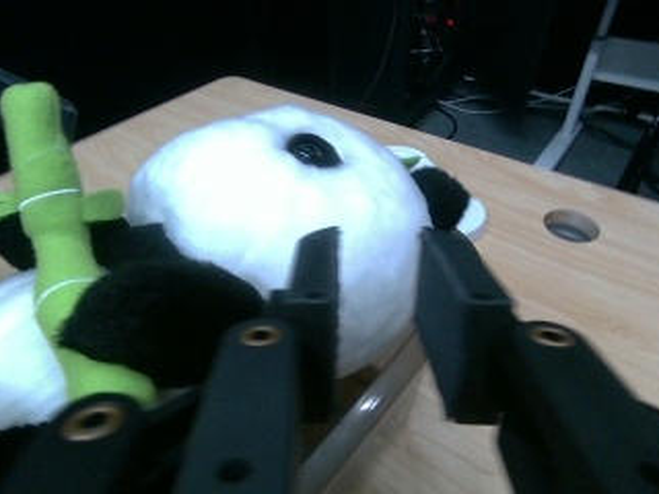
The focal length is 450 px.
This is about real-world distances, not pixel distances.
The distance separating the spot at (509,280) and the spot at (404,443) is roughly 0.17 m.
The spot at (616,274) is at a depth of 0.37 m.
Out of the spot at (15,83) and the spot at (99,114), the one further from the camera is the spot at (99,114).
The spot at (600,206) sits 0.44 m from the camera.
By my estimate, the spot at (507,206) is 0.44 m from the camera.
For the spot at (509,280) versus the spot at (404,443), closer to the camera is the spot at (404,443).
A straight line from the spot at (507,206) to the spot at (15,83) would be 0.40 m long.
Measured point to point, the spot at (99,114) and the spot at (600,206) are 1.10 m apart.
